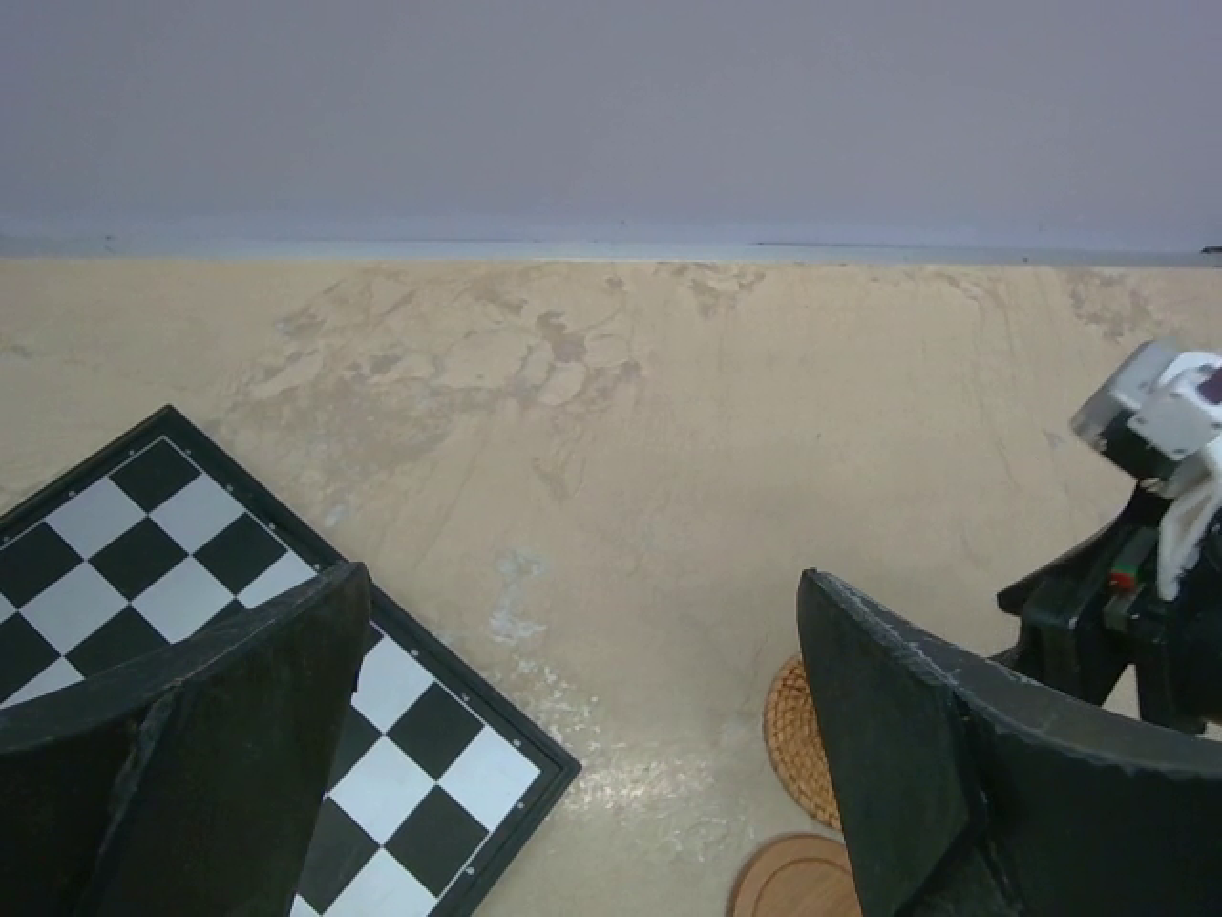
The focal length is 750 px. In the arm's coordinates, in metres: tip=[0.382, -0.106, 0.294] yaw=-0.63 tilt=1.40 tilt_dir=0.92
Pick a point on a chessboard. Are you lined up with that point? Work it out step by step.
Chessboard: at (155, 543)
Going straight down, the gripper lands at: (525, 790)
Error right in the image ≈ -0.204 m
Error up in the image ≈ 0.115 m
Image right, in the arm's axes = (cos(yaw), sin(yaw)) = (cos(-0.63), sin(-0.63)) = (0.808, -0.589)
Image up, in the arm's axes = (-sin(yaw), cos(yaw)) = (0.589, 0.808)
Move = error right · image right + error up · image up = -0.204 · (0.808, -0.589) + 0.115 · (0.589, 0.808) = (-0.097, 0.213) m
Goal = tip + move = (0.382, -0.106) + (-0.097, 0.213) = (0.285, 0.107) m
Length of the move = √((-0.097)² + 0.213²) = 0.234 m
Lined up (within 0.02 m)? 0.234 ≥ 0.02, so no
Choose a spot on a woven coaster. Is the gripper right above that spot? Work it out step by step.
Woven coaster: at (791, 726)
Going straight down, the gripper lands at: (525, 790)
Error right in the image ≈ 0.147 m
Error up in the image ≈ 0.038 m
Image right, in the arm's axes = (cos(yaw), sin(yaw)) = (cos(-0.63), sin(-0.63)) = (0.808, -0.589)
Image up, in the arm's axes = (-sin(yaw), cos(yaw)) = (0.589, 0.808)
Move = error right · image right + error up · image up = 0.147 · (0.808, -0.589) + 0.038 · (0.589, 0.808) = (0.141, -0.056) m
Goal = tip + move = (0.382, -0.106) + (0.141, -0.056) = (0.523, -0.162) m
Length of the move = √(0.141² + (-0.056)²) = 0.152 m
Lined up (within 0.02 m)? 0.152 ≥ 0.02, so no
